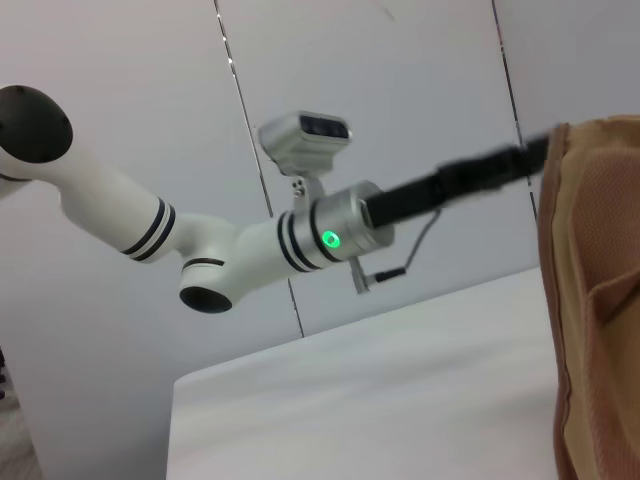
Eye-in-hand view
Question: Compute the depth of point x=170, y=237 in camera coordinates.
a. 543 mm
b. 1131 mm
Answer: a

Question: Give me the direct distance from point x=178, y=31 to point x=484, y=214.
a. 298 mm
b. 895 mm
c. 516 mm
d. 172 mm
Answer: c

Question: Quick check: how far is point x=326, y=376 from point x=170, y=237?
a. 128 mm
b. 254 mm
Answer: b

Question: Quick one: depth of point x=178, y=31?
a. 824 mm
b. 427 mm
Answer: a

Question: Give the 3D distance separating point x=12, y=310 and point x=471, y=125.
a. 699 mm
b. 475 mm
Answer: a

Question: I need to know if point x=107, y=102 is closer than 2000 mm to the camera.
a. No
b. Yes
Answer: b

